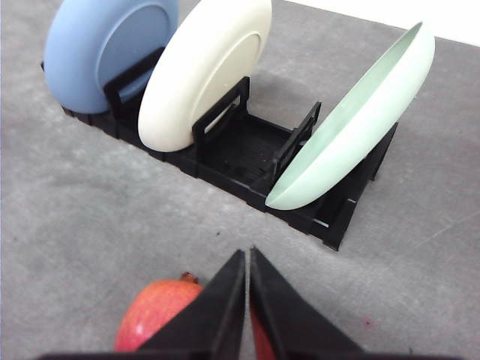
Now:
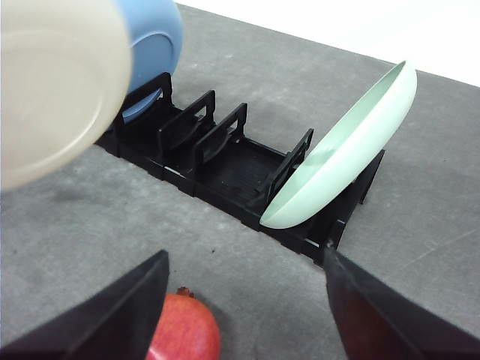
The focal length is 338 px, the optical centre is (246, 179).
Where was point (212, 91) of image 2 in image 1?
hidden
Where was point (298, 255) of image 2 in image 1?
[306, 236]
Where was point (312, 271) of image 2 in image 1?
[321, 252]
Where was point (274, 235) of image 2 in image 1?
[280, 215]
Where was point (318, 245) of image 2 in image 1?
[327, 225]
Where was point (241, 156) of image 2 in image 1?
[245, 134]
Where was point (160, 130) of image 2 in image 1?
hidden
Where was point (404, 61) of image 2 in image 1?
[420, 23]
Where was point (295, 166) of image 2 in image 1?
[302, 143]
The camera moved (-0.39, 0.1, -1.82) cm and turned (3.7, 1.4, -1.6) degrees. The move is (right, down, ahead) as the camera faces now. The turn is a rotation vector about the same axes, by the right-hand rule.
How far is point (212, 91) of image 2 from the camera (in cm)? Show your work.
Same point in image 1: hidden, so can't triangulate
Estimated depth ≈ 43.3 cm
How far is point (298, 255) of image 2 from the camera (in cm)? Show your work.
Same point in image 1: (306, 236)
Lens distortion: small
Without the rotation = (306, 236) rotated by (-3.7, -1.4, 1.6) degrees = (296, 260)
Parallax in y = 260 − 255 = 5 px, too small to triangulate
Estimated depth ≈ 36.0 cm
